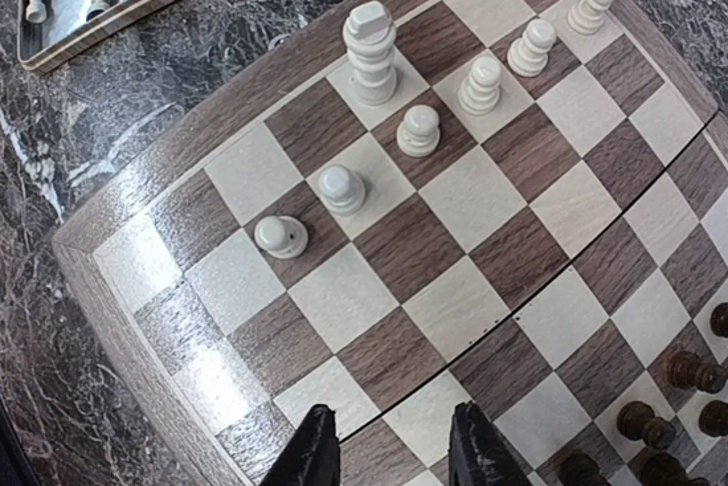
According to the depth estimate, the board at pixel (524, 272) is 0.16 m from the camera.
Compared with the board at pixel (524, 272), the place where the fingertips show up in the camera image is lower.
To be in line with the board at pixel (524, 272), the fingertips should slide 0.05 m right.
